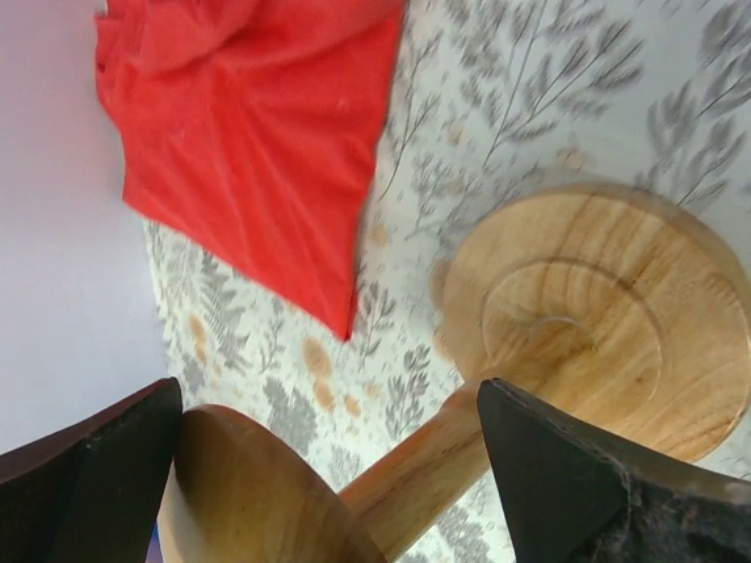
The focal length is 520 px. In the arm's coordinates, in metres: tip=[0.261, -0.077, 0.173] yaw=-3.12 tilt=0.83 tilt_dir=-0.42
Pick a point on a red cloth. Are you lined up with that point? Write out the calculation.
Red cloth: pixel (244, 104)
Going straight down, the gripper lands at: (333, 385)
Offset right in the image ≈ -0.263 m
Offset up in the image ≈ 0.032 m
Image right, in the arm's axes = (cos(yaw), sin(yaw)) = (cos(-3.12), sin(-3.12)) = (-1.000, -0.022)
Image up, in the arm's axes = (-sin(yaw), cos(yaw)) = (0.022, -1.000)
Move = offset right * image right + offset up * image up = -0.263 * (-1.000, -0.022) + 0.032 * (0.022, -1.000) = (0.264, -0.026) m
Target = tip + move = (0.261, -0.077) + (0.264, -0.026) = (0.525, -0.103) m
Length of the move = sqrt(0.264^2 + (-0.026)^2) = 0.265 m
Lined up (within 0.02 m)? 0.265 >= 0.02, so no
